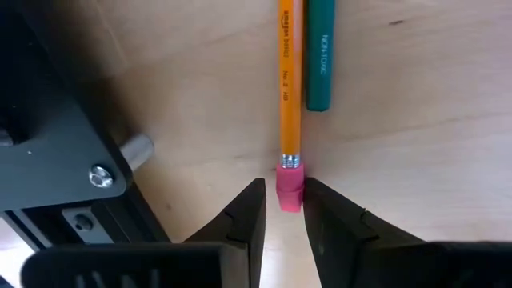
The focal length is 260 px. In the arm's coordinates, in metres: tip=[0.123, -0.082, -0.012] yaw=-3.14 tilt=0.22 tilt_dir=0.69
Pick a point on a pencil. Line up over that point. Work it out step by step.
Pencil: at (290, 167)
Going straight down, the gripper lands at: (282, 191)
Offset right in the image: about 0.003 m
Offset up in the image: about 0.015 m
Image right, in the arm's axes = (cos(yaw), sin(yaw)) = (cos(-3.14), sin(-3.14)) = (-1.000, -0.002)
Image up, in the arm's axes = (-sin(yaw), cos(yaw)) = (0.002, -1.000)
Move = offset right * image right + offset up * image up = 0.003 * (-1.000, -0.002) + 0.015 * (0.002, -1.000) = (-0.003, -0.015) m
New position = tip + move = (0.123, -0.082) + (-0.003, -0.015) = (0.120, -0.097) m
Distance to move = sqrt((-0.003)^2 + (-0.015)^2) = 0.015 m
Lined up already (within 0.02 m)? 0.015 < 0.02, so yes
